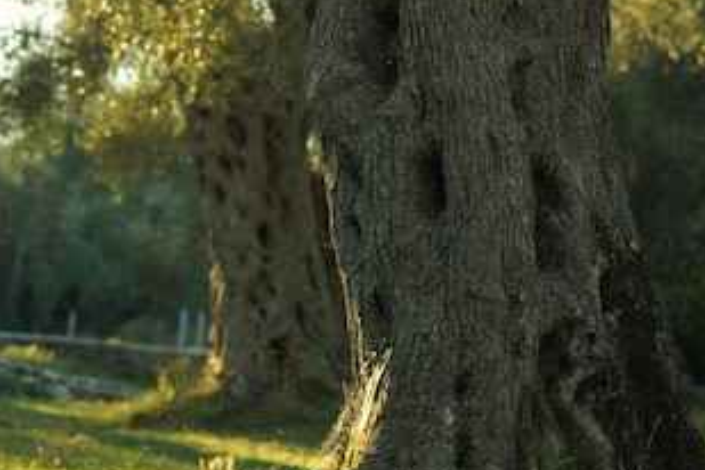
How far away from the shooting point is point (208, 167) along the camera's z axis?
1851cm

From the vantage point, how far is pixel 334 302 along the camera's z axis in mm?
19209

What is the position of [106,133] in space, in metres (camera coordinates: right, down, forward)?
(-3.58, -1.47, 23.11)

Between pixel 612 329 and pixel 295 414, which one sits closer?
pixel 612 329

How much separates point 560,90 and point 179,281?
43.0 m

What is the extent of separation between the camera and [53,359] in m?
31.1

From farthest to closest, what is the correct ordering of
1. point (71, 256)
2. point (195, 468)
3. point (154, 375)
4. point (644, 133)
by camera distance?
point (71, 256), point (154, 375), point (644, 133), point (195, 468)

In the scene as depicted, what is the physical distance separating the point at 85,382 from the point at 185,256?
20.2 m

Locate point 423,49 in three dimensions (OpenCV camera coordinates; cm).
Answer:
(30, -79, 681)

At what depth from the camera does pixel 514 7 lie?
6.98m

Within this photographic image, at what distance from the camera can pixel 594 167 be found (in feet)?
23.0

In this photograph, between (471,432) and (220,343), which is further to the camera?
(220,343)

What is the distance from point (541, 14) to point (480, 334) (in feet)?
5.09

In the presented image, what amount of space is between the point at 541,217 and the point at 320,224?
45.7 feet

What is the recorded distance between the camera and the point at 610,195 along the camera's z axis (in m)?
7.08

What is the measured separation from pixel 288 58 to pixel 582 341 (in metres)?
9.89

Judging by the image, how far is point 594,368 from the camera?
6.59 m

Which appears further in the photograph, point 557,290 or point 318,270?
point 318,270

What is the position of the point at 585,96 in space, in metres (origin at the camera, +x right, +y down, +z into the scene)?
(1.02, -0.61, 7.15)

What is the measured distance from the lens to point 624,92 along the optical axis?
24294 mm

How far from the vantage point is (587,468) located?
21.3ft

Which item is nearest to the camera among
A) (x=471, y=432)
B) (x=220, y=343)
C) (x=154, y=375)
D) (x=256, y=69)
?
(x=471, y=432)

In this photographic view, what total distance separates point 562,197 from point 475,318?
2.49 ft
